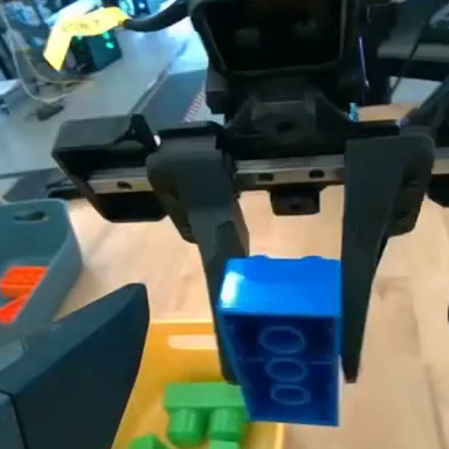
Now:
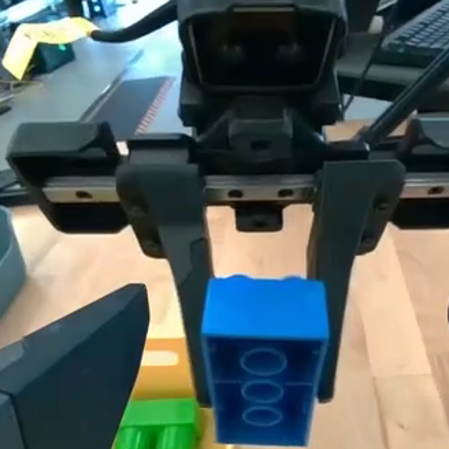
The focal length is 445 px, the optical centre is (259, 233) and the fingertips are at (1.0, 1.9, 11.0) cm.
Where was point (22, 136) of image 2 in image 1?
[64, 132]
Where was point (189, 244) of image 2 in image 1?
[216, 227]
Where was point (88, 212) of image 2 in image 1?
[131, 202]
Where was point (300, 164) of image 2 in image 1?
[331, 145]
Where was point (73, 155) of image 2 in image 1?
[110, 148]
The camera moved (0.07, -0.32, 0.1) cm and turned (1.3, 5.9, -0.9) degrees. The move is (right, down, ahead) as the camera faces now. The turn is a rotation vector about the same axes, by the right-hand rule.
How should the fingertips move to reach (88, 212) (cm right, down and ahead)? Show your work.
Match in image 1: (131, 202)
Lens distortion: small
Corrected for the turn = (131, 202) rotated by (-1.3, -5.9, 0.9) degrees = (80, 209)
Disparity in x = 80 - 88 = -8 px, too small to triangulate
Depth ≈ 18.6 cm
Right of the camera = (x - centre x) × depth / focal length = (88 - 259) × 18.6 / 445 = -7.1 cm
Down from the camera = (y - centre y) × depth / focal length = (212 - 233) × 18.6 / 445 = -0.9 cm
From the fingertips = (right, down, depth) - fingertips = (-7.1, -0.9, 18.6) - (1.0, 1.9, 11.0) = (-8.1, -2.8, 7.6) cm
Is that point where the fingertips would close? no
